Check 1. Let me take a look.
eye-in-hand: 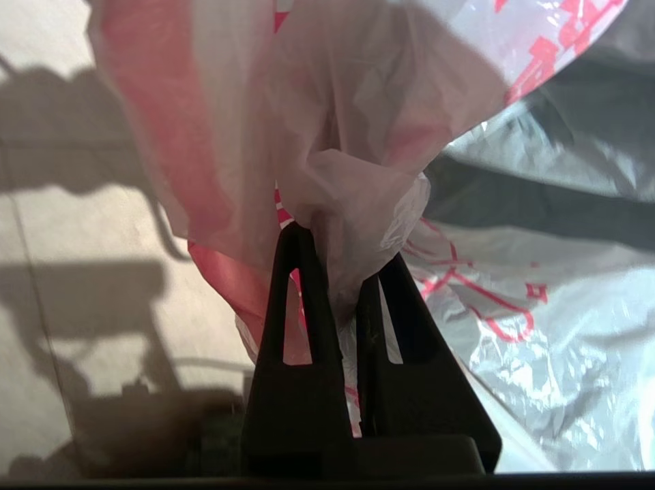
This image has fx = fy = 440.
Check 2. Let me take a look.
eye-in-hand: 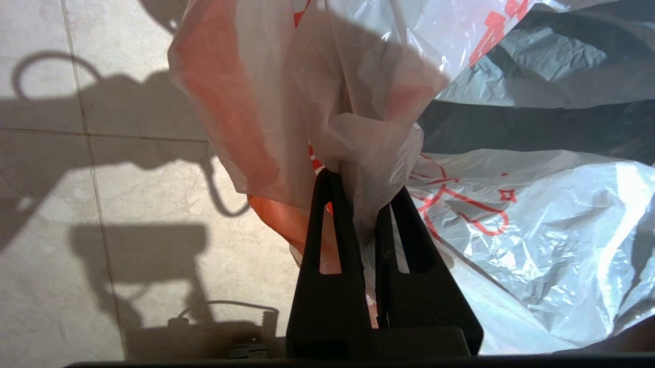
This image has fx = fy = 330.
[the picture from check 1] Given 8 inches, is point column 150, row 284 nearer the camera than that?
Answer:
No
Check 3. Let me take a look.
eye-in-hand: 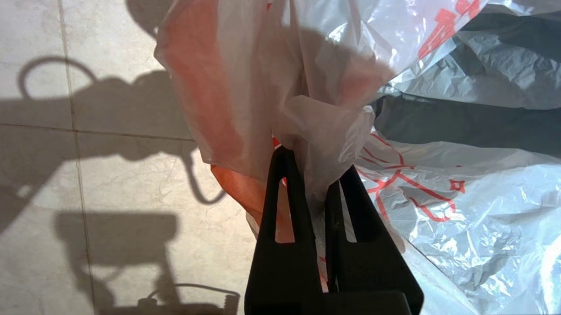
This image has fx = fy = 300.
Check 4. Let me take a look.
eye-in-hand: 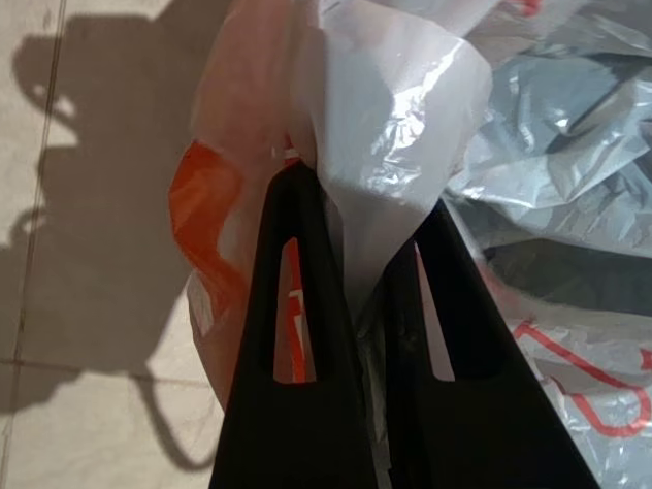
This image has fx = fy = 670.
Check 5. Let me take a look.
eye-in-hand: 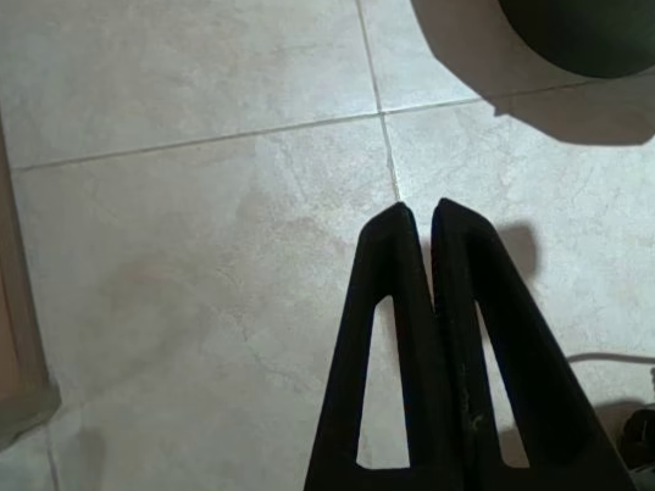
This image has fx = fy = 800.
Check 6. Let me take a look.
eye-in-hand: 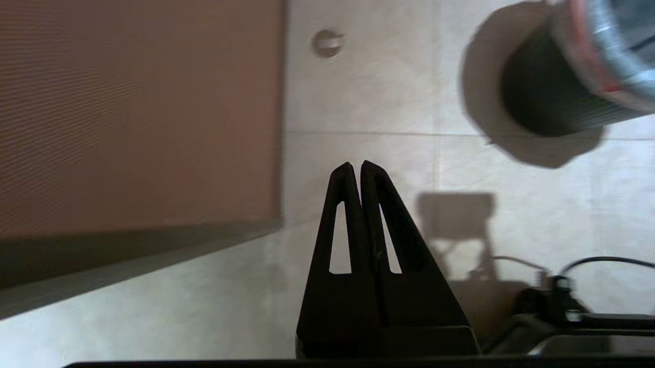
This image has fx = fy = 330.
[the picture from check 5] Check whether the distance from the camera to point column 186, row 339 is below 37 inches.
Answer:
Yes
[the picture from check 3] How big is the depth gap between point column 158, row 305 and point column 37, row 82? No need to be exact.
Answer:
About 5 inches
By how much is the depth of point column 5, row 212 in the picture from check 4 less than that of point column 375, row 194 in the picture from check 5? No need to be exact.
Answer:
11 inches
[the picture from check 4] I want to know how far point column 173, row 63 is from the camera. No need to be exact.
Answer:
About 16 inches
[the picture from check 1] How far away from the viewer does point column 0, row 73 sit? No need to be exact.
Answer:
About 13 inches
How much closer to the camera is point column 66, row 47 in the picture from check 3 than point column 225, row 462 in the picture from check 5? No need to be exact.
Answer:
12 inches
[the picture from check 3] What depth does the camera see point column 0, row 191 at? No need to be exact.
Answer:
About 15 inches
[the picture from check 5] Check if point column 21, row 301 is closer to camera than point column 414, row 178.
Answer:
Yes
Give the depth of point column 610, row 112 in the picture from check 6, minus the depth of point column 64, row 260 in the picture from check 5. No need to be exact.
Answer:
-7 inches
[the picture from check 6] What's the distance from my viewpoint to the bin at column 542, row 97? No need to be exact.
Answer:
About 21 inches
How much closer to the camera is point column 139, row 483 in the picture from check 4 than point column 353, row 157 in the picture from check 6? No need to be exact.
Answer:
9 inches
